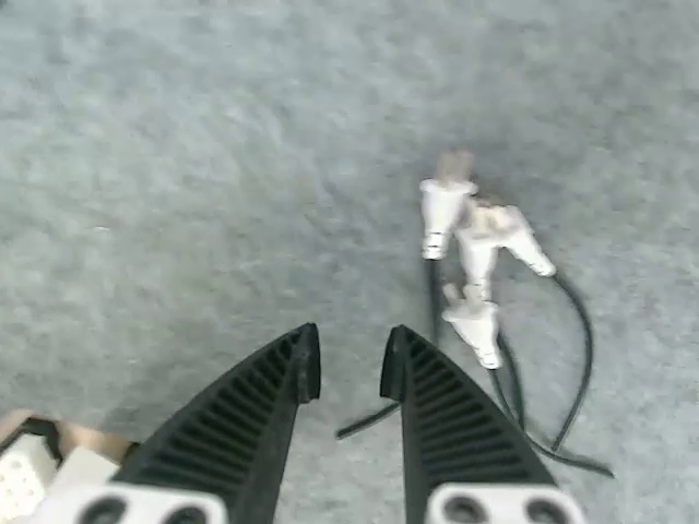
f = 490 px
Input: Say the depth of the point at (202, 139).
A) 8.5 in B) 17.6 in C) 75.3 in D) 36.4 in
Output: A)
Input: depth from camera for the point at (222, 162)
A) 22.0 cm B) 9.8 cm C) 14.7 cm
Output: A)
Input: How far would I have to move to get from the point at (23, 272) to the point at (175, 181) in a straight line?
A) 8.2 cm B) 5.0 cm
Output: A)
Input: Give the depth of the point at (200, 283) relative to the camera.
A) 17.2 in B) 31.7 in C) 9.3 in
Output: C)
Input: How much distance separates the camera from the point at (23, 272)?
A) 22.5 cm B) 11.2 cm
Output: A)
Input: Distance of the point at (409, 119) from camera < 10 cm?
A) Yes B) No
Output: B)
